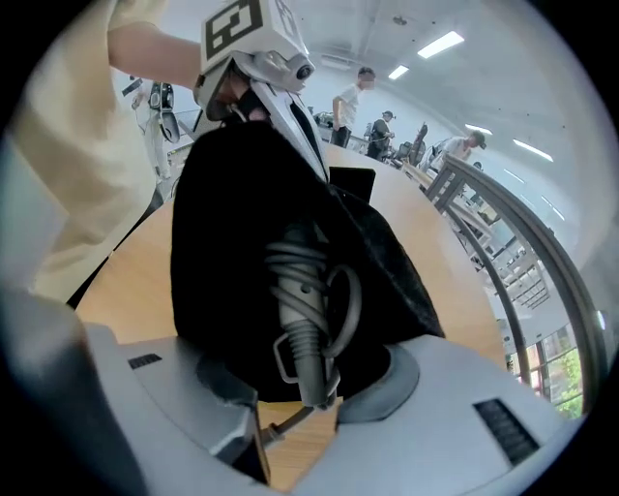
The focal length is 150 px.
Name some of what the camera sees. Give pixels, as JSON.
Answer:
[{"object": "grey hair dryer handle", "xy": [300, 311]}]

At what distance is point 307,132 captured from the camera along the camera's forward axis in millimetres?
136

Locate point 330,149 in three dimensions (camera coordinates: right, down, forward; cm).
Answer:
(11.9, -52.2, 72.9)

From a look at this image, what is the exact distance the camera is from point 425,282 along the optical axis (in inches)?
8.52

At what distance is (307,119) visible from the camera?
0.130 meters

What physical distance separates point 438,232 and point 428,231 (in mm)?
63

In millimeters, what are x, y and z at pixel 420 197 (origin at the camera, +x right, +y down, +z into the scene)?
(519, -216, 569)

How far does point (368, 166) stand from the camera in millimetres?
680

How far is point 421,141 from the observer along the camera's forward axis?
2.650 meters

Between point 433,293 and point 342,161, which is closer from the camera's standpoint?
point 433,293

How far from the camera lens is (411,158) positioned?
9.991ft

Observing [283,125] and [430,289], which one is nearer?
[283,125]

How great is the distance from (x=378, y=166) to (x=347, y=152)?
203 mm

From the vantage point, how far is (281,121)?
9.3 cm

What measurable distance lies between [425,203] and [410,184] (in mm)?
228

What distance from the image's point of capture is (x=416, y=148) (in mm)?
2839

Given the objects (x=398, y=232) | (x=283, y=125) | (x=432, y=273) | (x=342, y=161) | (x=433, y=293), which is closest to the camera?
(x=283, y=125)
